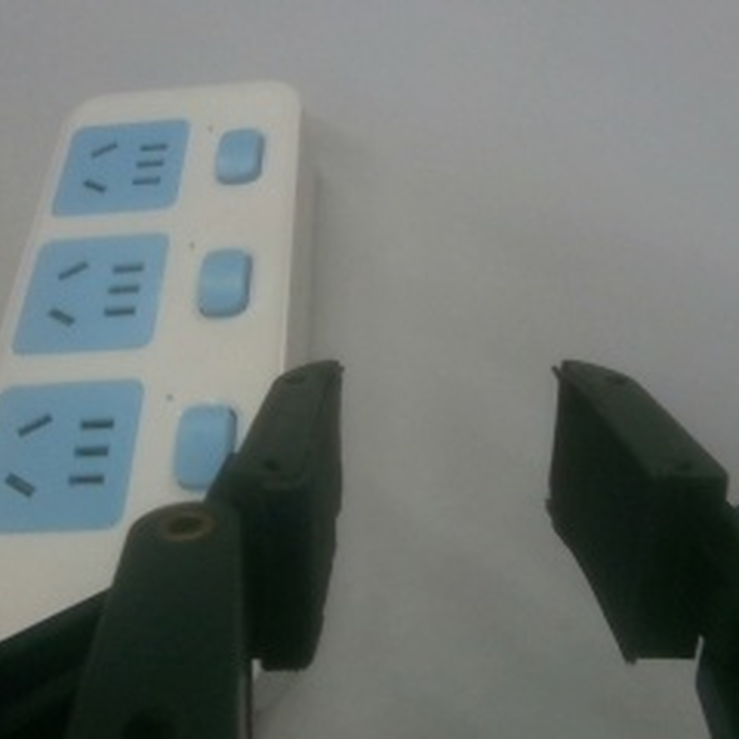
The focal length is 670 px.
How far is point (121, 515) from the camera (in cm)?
13.0
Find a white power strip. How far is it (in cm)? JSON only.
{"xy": [158, 315], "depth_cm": 15.3}
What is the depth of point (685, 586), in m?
0.073
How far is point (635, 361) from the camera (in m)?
0.181
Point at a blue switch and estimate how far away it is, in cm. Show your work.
Position in the image: (226, 269)
Endpoints: (198, 283), (247, 283)
Size in pixels = 247 - 198 = 49 px
Physical size ≈ 1.2 cm
Distance = focal length × physical size / size in pixels = 670 × 1.2 / 49 = 16.4 cm
